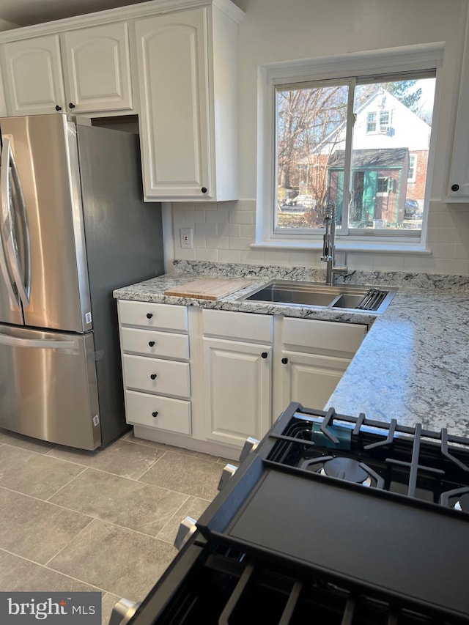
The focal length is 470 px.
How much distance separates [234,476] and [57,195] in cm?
202

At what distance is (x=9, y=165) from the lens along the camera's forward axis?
2387mm

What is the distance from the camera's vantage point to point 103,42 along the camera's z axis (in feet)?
8.45

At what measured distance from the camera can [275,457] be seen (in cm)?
84

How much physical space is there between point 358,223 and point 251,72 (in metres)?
1.05

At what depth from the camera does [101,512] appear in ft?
7.24

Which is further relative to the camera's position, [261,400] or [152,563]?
[261,400]

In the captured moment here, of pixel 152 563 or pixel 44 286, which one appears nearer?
pixel 152 563

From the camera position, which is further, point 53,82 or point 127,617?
point 53,82

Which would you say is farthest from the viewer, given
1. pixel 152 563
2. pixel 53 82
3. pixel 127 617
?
pixel 53 82

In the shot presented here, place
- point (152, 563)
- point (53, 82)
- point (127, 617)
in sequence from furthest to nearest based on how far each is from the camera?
point (53, 82), point (152, 563), point (127, 617)

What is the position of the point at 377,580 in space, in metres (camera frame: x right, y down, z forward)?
(0.17, 0.32, 0.56)

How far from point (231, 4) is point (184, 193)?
1001 millimetres

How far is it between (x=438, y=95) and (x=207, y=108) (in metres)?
1.18

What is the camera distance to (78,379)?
8.50 feet

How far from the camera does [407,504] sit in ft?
2.26

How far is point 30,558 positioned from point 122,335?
1166 millimetres

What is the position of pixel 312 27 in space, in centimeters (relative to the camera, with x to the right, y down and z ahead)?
(41, -151, 249)

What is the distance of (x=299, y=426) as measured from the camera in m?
0.97

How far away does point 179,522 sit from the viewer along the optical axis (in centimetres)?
212

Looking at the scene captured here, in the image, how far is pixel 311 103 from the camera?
2721 mm

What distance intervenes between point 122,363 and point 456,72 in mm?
2233

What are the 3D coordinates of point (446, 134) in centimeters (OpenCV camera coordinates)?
(106, -89, 234)
